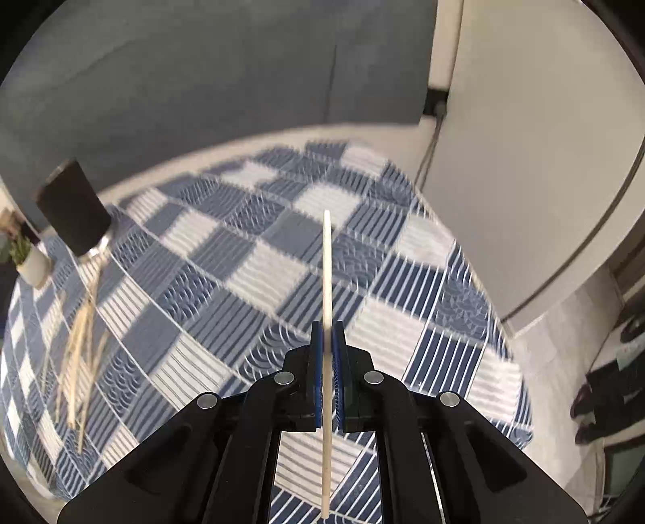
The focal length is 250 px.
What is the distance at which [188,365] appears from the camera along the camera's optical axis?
22.8 cm

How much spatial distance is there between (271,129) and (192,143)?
17.9 cm

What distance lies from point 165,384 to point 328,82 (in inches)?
23.15

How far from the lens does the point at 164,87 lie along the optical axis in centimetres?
30.8

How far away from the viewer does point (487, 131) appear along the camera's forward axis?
1.336ft

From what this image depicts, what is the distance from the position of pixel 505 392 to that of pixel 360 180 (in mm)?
376

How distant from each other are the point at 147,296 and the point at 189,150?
356 millimetres

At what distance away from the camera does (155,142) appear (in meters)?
0.399

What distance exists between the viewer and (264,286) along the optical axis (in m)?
0.284

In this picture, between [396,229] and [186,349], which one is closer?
[186,349]

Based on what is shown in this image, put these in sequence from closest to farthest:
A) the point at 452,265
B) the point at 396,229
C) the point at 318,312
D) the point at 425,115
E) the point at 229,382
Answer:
the point at 229,382 < the point at 318,312 < the point at 452,265 < the point at 396,229 < the point at 425,115

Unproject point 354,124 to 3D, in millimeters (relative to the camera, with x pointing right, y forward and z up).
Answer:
(76, 517, 346)

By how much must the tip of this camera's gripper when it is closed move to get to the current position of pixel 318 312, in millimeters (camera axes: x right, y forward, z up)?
(-5, 138, -9)

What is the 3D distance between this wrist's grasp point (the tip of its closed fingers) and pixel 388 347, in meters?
0.141

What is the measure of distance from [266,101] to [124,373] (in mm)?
532

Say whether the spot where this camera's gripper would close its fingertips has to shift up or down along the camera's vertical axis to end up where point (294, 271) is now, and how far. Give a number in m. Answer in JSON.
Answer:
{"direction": "up", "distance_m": 0.035}

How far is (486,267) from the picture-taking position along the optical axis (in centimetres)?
62.1

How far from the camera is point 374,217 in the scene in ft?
1.138

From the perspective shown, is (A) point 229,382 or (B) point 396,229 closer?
(A) point 229,382

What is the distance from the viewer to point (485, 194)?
1.695 feet

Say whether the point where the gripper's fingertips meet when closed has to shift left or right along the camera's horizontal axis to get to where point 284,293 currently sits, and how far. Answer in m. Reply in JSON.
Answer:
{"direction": "left", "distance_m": 0.044}

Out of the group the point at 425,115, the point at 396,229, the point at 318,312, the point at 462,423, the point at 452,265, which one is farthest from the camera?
the point at 425,115

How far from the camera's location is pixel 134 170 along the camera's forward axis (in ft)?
1.398

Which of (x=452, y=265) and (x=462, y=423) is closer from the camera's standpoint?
(x=462, y=423)

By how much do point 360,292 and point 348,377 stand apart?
20.6 centimetres

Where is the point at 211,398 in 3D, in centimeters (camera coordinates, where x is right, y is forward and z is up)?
(-3.3, 6.2, -3.9)

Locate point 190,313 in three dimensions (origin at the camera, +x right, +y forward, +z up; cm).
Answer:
(-15.6, 26.2, -5.2)
